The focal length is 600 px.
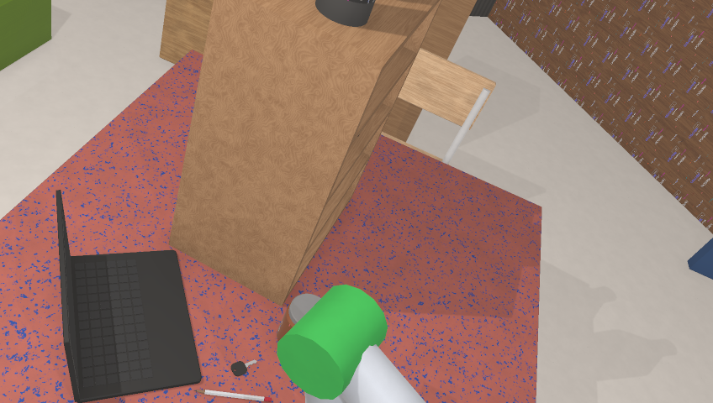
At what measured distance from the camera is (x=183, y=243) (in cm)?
126.2

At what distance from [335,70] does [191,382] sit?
609mm

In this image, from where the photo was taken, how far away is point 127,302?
114.0 centimetres

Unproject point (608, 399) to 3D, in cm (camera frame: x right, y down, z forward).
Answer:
(101.0, 79.4, 241.2)

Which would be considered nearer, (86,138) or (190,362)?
(190,362)

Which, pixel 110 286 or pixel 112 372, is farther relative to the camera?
pixel 110 286

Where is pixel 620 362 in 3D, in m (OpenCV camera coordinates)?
(1.135, 0.691, 2.582)

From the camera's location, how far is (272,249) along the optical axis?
117.4 cm

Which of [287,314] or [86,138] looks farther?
[86,138]

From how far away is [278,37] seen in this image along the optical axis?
90.2 centimetres

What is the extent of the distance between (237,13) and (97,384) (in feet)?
2.151

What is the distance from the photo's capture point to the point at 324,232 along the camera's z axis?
143.4 centimetres

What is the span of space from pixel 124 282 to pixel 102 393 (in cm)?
23.1

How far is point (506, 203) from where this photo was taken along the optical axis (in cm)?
178.9

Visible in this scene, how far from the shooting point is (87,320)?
1.090 m

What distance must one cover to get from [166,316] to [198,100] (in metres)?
0.421

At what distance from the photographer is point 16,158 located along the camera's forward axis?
228.7cm
